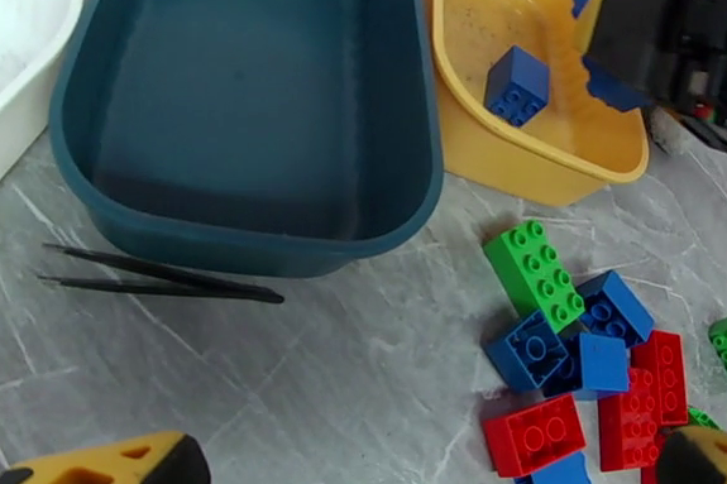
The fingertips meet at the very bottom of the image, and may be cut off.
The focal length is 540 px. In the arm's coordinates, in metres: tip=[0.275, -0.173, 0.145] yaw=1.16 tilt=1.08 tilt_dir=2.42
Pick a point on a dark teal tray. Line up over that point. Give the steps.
Dark teal tray: at (247, 76)
Going straight down, the gripper lands at: (273, 466)
Gap right in the picture: about -0.042 m
Gap up in the picture: about 0.192 m
Picture right, in the arm's axes = (cos(yaw), sin(yaw)) = (cos(1.16), sin(1.16)) = (0.399, 0.917)
Picture up, in the arm's axes = (-sin(yaw), cos(yaw)) = (-0.917, 0.399)
Move = gap right * picture right + gap up * picture up = -0.042 * (0.399, 0.917) + 0.192 * (-0.917, 0.399) = (-0.193, 0.038) m
Target = tip + move = (0.275, -0.173) + (-0.193, 0.038) = (0.082, -0.135) m
Distance to move = sqrt((-0.193)^2 + 0.038^2) = 0.197 m
Lined up before the move (within 0.02 m)? 0.197 >= 0.02, so no
